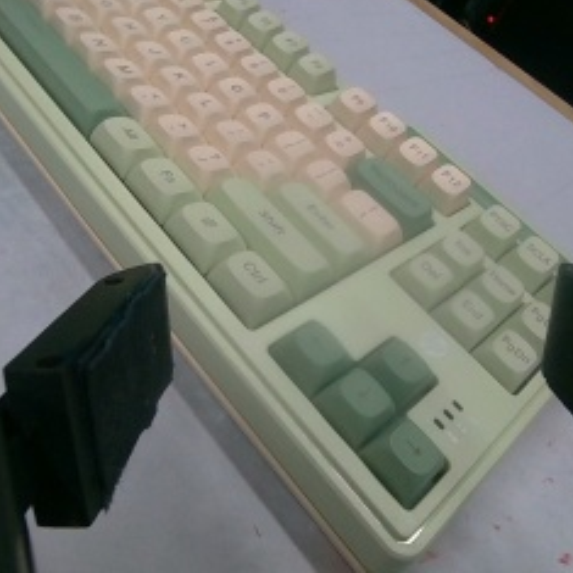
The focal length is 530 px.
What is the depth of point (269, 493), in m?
0.15
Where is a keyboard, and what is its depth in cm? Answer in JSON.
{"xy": [362, 274], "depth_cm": 18.3}
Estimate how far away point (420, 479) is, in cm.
13.5
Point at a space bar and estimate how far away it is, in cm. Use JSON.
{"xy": [86, 101], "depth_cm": 18.6}
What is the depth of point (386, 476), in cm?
13.7
